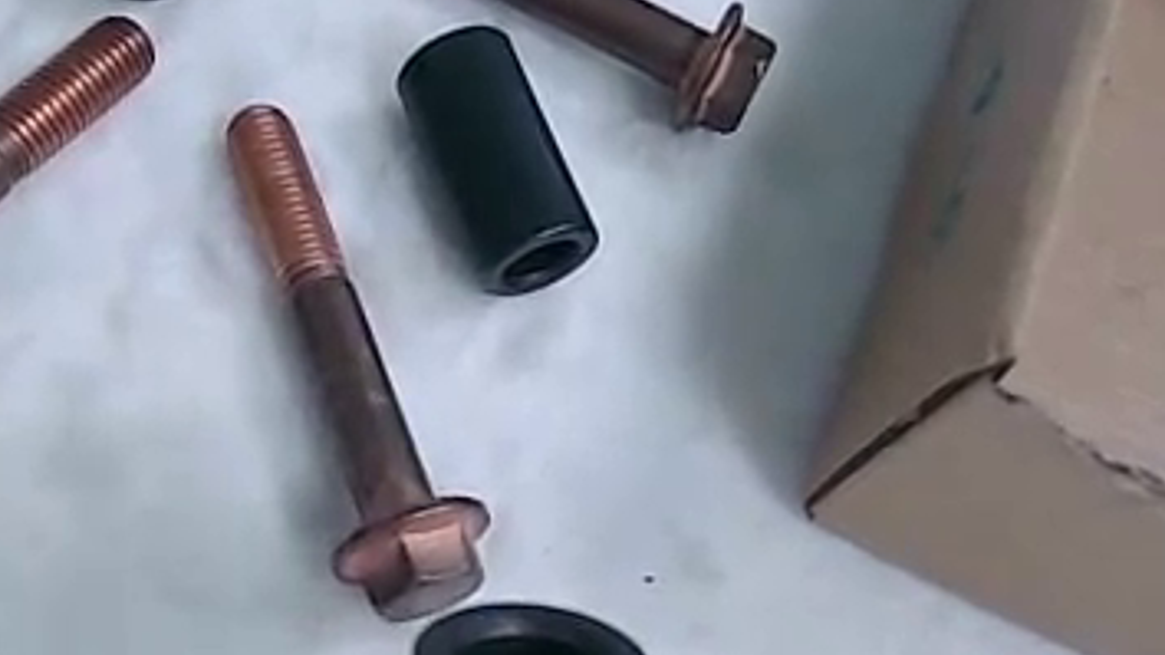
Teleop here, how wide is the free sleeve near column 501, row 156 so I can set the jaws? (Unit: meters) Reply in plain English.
The width across the free sleeve near column 501, row 156 works out to 0.017 meters.

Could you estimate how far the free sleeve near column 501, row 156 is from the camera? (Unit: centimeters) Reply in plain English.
From the viewpoint of this photo, the free sleeve near column 501, row 156 is 20.3 centimeters away.

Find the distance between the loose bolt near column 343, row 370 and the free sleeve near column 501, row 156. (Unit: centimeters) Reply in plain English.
Between the loose bolt near column 343, row 370 and the free sleeve near column 501, row 156, the distance is 3.7 centimeters.

